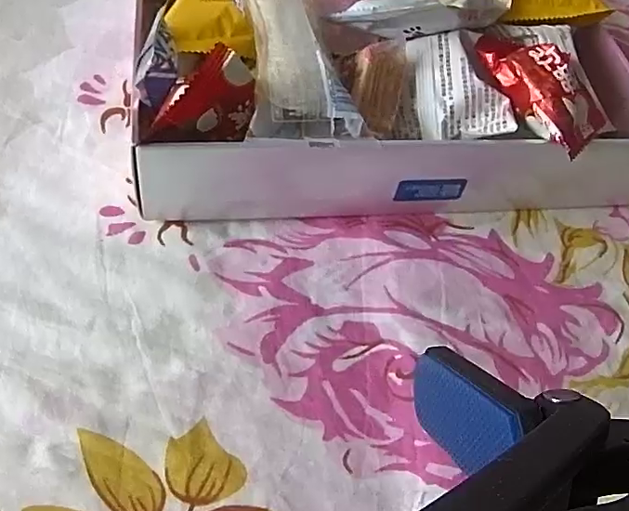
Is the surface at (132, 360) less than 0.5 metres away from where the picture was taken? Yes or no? Yes.
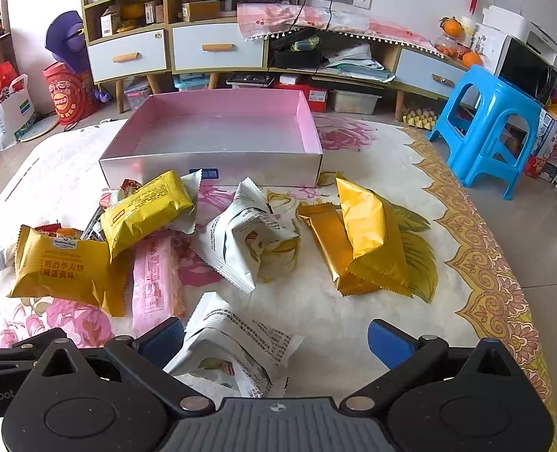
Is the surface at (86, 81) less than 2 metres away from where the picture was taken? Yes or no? Yes.
